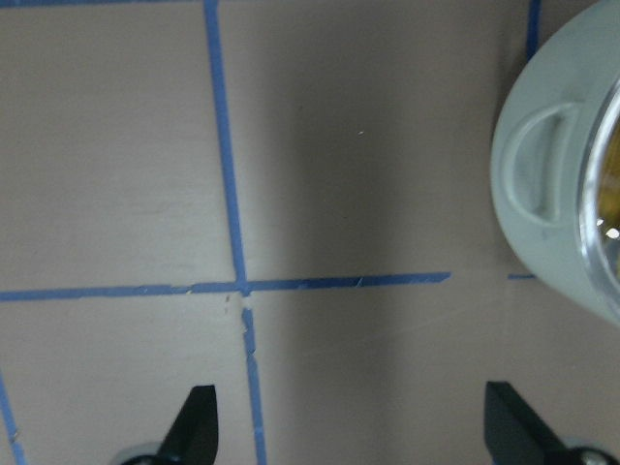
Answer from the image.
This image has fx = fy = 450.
Input: What's the z-distance of the spot at 98,422 from the camera? No need to be exact.
Output: approximately 45 cm
Input: What is the distance between the camera and the spot at 37,297? No need to be exact.
Output: approximately 41 cm
Input: What's the camera depth reading for the spot at 496,31? No need to be exact.
Output: approximately 34 cm
Input: Tell me the distance between the camera and the spot at 473,154. No need to be exact.
Output: approximately 37 cm
Input: What's the depth to the spot at 139,185? No need to be exact.
Output: approximately 38 cm
Input: the depth at the spot at 114,361? No need to be exact.
Output: approximately 43 cm
